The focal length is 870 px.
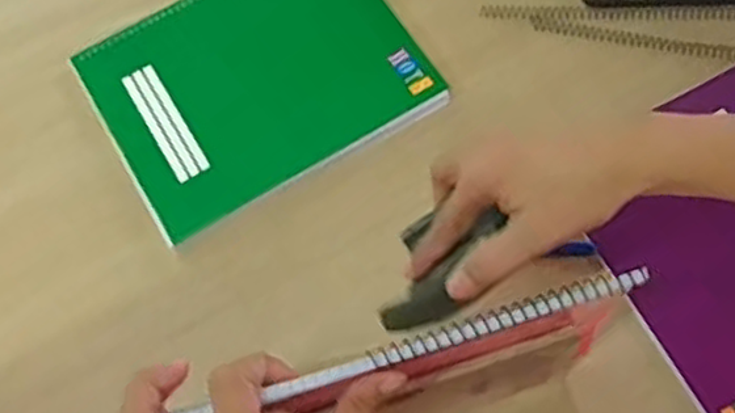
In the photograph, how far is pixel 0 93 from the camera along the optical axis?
0.770 m

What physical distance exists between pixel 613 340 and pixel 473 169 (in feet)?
0.811

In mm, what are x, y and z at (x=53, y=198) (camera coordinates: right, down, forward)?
(-252, -7, 721)

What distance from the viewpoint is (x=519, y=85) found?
73.0 cm

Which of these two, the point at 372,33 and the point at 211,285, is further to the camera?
the point at 372,33

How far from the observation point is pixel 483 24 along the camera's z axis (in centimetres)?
75.1

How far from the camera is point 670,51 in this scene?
718 millimetres

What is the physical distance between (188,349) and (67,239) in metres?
0.138

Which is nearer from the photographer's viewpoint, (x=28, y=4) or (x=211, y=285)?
(x=211, y=285)

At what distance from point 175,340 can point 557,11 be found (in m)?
0.419

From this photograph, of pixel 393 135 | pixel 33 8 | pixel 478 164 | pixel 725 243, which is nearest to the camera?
pixel 478 164

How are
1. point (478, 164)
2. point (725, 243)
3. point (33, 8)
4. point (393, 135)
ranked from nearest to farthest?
point (478, 164) < point (725, 243) < point (393, 135) < point (33, 8)

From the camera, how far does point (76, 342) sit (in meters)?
0.667

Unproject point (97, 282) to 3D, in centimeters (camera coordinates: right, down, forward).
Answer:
(-20.5, 5.8, 68.4)

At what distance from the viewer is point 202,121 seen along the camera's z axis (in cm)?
78.0

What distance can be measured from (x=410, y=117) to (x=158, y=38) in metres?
0.233

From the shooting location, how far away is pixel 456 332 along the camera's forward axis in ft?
1.375

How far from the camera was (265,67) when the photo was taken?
0.807 metres

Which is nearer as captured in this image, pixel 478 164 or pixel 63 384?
pixel 478 164

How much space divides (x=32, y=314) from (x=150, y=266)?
9.3cm

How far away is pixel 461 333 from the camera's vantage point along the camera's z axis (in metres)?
0.419

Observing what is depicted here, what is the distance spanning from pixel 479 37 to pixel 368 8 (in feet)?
0.440

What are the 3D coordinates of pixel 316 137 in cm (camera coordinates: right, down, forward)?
(-4.7, -6.6, 82.8)
